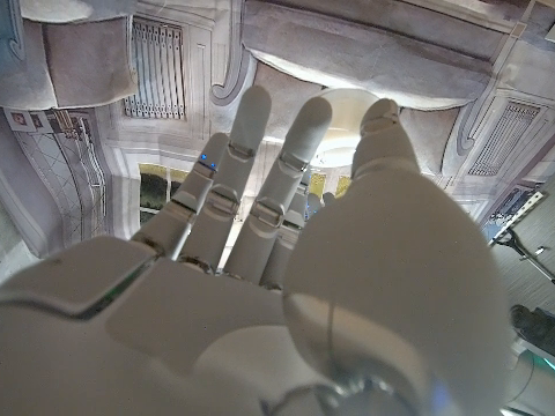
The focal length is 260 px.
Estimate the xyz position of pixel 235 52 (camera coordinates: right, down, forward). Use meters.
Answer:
(-0.089, -0.297, 0.539)

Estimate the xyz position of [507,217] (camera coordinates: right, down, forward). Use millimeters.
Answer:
(808, 34, 944)

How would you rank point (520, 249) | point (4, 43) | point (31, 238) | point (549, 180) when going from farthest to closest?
point (520, 249) → point (549, 180) → point (31, 238) → point (4, 43)

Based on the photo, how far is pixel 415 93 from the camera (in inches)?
23.74

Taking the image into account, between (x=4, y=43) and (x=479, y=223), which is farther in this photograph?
(x=479, y=223)

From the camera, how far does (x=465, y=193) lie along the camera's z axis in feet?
2.717

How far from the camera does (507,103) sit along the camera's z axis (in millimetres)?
693

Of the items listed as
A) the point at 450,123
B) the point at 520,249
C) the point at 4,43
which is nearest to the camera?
the point at 4,43

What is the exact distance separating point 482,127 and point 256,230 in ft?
2.736

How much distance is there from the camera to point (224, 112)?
2.039 ft

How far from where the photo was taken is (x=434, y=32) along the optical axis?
563mm

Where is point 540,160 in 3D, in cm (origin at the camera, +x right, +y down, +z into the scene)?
(79.4, -13.3, 81.9)

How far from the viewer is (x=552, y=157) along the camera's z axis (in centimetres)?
81.6

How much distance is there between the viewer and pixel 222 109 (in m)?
0.617

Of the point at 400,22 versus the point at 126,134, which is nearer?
the point at 400,22

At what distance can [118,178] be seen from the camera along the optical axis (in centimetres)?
69.9

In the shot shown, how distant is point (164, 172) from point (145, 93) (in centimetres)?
19.0

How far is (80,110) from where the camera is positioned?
58.5 centimetres

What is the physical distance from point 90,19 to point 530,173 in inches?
48.22

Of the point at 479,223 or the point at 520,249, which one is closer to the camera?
the point at 479,223

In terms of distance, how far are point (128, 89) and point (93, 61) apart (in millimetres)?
77

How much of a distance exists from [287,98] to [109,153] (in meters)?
0.468

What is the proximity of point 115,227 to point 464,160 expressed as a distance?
40.13 inches
